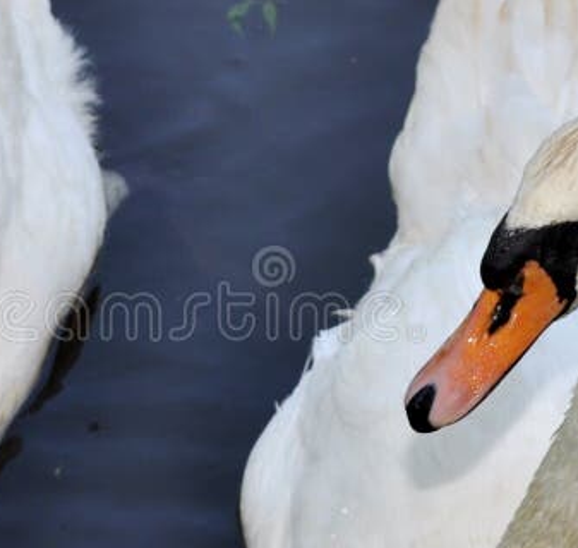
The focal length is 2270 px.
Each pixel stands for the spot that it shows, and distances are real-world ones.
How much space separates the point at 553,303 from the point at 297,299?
3.09m

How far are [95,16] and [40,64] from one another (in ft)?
3.82

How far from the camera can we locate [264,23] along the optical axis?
9.53 m

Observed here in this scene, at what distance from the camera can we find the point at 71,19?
31.2 feet

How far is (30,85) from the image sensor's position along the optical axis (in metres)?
8.12

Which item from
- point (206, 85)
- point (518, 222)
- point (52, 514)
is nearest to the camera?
point (518, 222)

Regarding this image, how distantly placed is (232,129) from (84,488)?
202 cm

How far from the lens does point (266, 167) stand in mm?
8777

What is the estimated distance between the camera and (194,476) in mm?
7540

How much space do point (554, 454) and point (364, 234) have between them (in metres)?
2.94

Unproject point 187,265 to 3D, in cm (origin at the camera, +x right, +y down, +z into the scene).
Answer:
(-37, -3, 834)

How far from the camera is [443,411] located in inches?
203

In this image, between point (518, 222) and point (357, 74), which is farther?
point (357, 74)

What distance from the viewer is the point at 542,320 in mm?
5182

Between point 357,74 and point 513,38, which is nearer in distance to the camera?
point 513,38

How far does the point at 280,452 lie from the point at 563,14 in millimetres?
1752

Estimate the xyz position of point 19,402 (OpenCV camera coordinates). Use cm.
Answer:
(-90, 43, 752)

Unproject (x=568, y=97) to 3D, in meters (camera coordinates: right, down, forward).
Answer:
(0.92, -0.58, 7.52)

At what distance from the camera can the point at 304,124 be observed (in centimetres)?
898

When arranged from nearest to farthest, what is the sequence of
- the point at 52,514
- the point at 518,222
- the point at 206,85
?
1. the point at 518,222
2. the point at 52,514
3. the point at 206,85

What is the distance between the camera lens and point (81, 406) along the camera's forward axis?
7.76 meters

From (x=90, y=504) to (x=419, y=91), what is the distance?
1784mm

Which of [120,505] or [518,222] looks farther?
[120,505]
